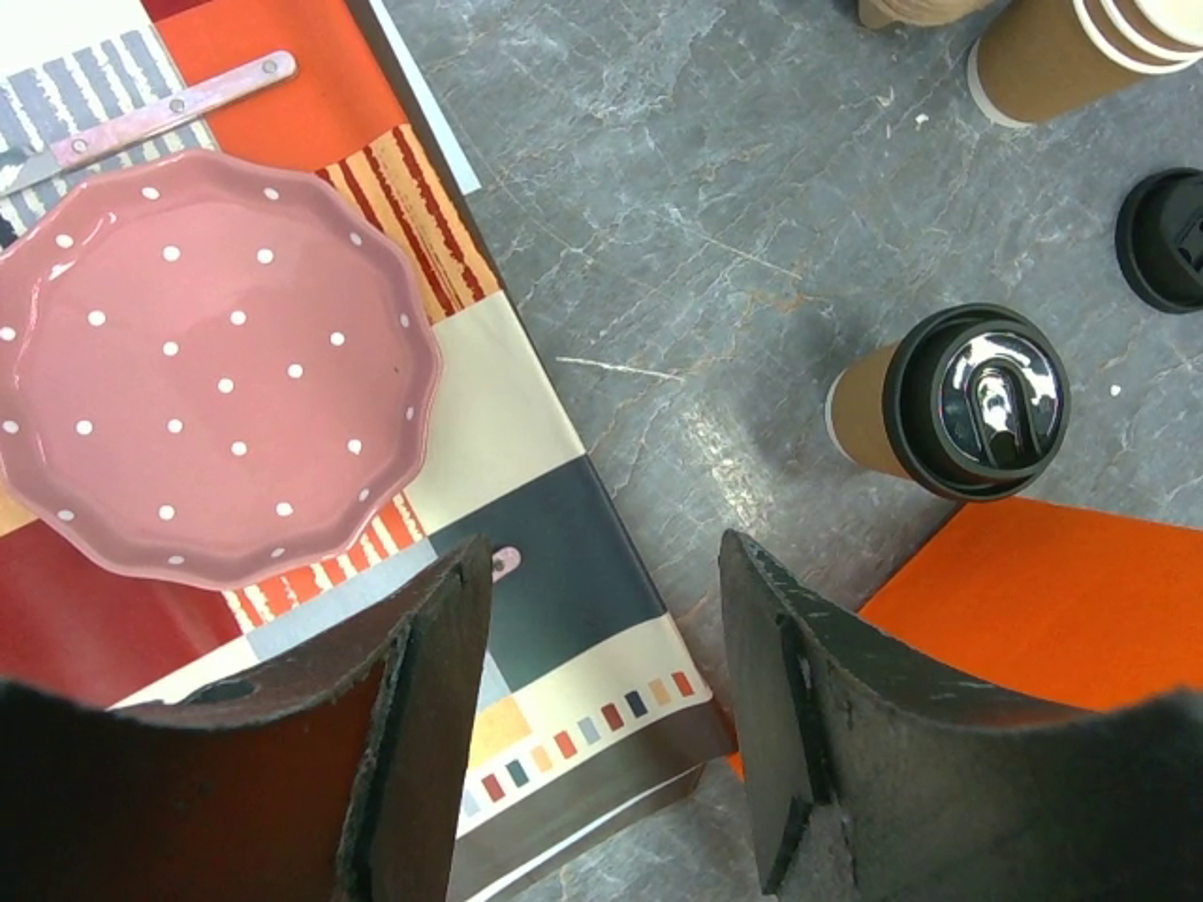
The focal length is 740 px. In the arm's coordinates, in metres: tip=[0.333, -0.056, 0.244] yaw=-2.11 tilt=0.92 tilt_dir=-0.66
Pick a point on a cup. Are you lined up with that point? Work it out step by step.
Cup: pixel (959, 408)
Where the gripper would land if lowered straight down: (540, 503)
Offset right in the picture ≈ 0.173 m
Offset up in the picture ≈ 0.043 m
Picture right, in the arm's axes = (cos(yaw), sin(yaw)) = (cos(-2.11), sin(-2.11)) = (-0.513, -0.858)
Picture up, in the arm's axes = (-sin(yaw), cos(yaw)) = (0.858, -0.513)
Move = offset right · picture right + offset up · picture up = 0.173 · (-0.513, -0.858) + 0.043 · (0.858, -0.513) = (-0.052, -0.170) m
New position = tip + move = (0.333, -0.056) + (-0.052, -0.170) = (0.281, -0.226) m
Distance to move = √((-0.052)² + (-0.170)²) = 0.178 m
Lined up (within 0.02 m)? 0.178 ≥ 0.02, so no
